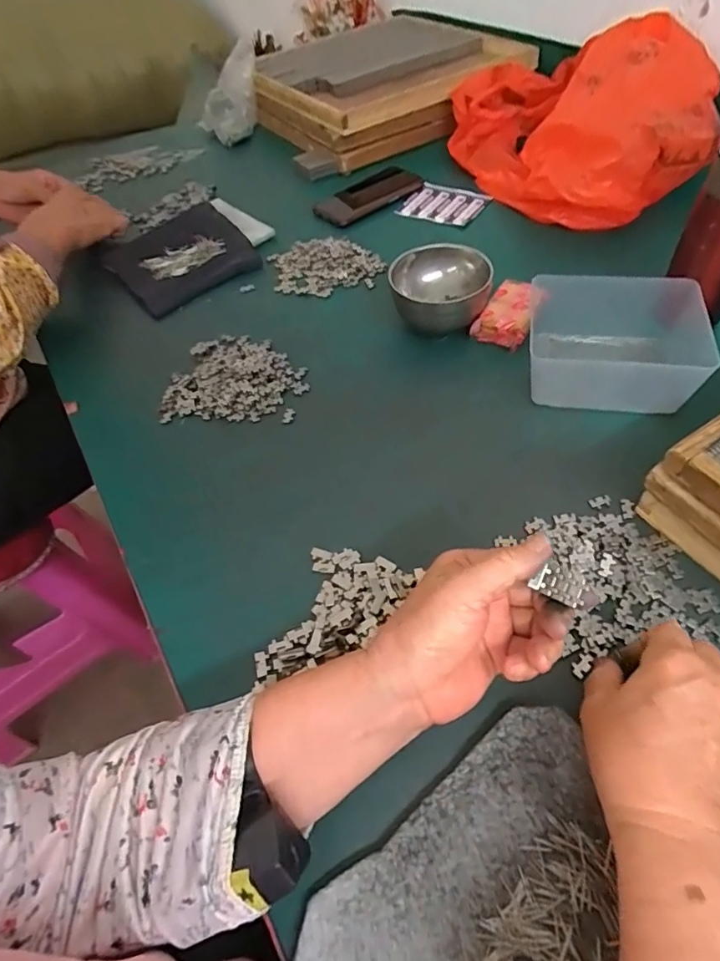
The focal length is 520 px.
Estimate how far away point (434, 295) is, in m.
0.537
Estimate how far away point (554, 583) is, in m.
0.290
